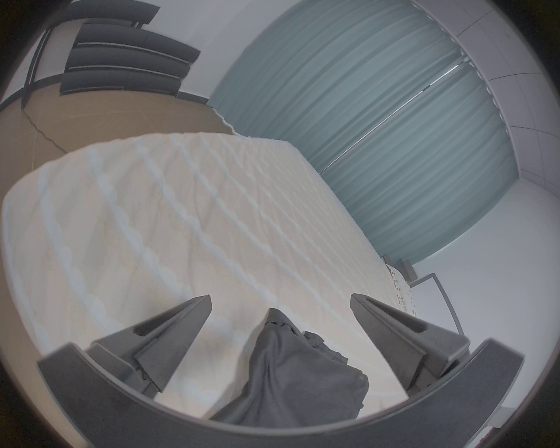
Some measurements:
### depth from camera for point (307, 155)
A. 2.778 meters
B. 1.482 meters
B

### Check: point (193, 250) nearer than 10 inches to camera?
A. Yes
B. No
A

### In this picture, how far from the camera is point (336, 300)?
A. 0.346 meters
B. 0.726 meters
A

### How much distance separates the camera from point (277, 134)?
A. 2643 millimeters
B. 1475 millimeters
B

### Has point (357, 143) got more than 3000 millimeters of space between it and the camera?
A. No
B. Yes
A

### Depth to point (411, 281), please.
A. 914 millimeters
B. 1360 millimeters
B

